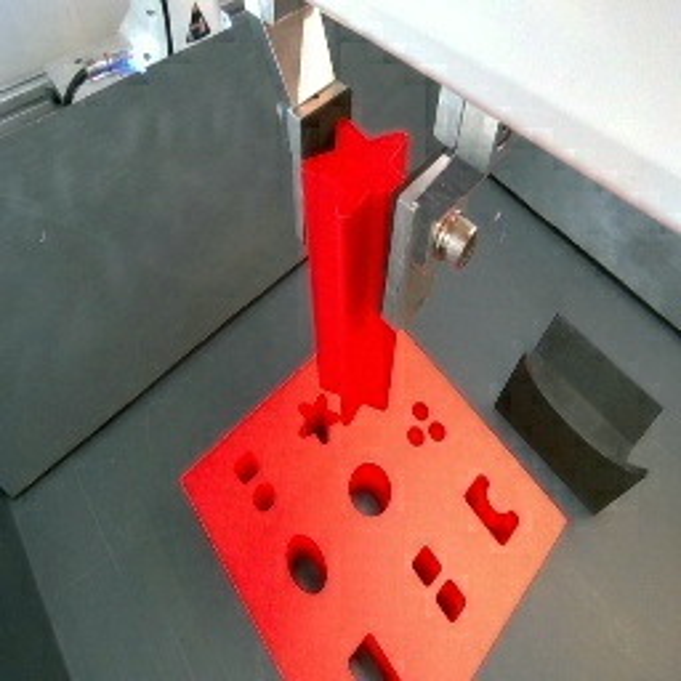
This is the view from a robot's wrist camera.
1. Given point column 230, row 403 and the flat red block at column 373, row 533, return the one closer to the camera. If something is missing from the image, reply NOT_FOUND.
The flat red block at column 373, row 533
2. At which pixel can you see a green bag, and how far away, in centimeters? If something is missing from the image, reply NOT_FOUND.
NOT_FOUND
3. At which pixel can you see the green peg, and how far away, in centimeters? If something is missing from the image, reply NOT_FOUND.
NOT_FOUND
